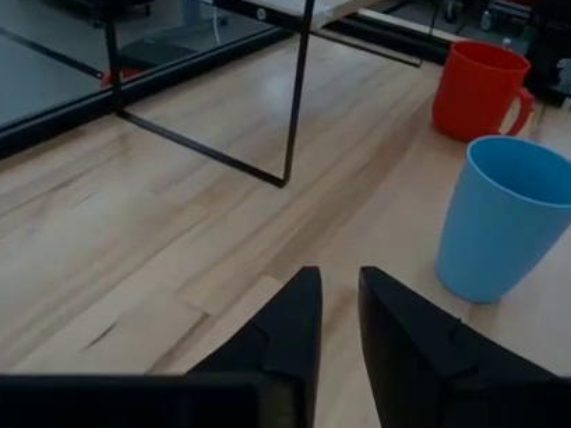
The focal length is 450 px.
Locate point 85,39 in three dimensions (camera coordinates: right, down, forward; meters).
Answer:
(-1.209, -1.059, 2.775)

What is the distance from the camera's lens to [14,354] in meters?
0.250

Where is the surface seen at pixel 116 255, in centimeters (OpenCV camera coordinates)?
(-11.6, 2.9, 31.5)

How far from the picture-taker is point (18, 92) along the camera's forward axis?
218.1 cm

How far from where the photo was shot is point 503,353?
0.208 ft

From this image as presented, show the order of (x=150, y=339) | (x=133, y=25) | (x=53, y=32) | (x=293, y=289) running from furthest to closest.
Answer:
(x=133, y=25) → (x=53, y=32) → (x=150, y=339) → (x=293, y=289)

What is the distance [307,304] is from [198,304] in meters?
0.218

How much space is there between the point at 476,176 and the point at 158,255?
216mm

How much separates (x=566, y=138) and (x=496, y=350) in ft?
1.910

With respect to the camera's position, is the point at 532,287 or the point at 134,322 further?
the point at 532,287

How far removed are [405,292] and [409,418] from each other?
25 millimetres

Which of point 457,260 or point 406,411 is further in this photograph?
point 457,260

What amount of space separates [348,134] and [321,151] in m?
0.051

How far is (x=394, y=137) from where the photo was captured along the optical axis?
495 millimetres

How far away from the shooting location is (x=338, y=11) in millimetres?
357

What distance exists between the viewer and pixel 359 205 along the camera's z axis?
0.388 m

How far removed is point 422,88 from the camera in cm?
61.4

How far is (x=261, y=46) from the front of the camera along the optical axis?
2.173ft

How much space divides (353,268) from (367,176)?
12.8 centimetres

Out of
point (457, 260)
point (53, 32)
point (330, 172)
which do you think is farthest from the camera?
point (53, 32)

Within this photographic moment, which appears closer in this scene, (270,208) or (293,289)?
(293,289)

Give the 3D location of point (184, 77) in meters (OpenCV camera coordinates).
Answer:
(-0.120, -0.163, 0.544)

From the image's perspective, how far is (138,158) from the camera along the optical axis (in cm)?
41.2
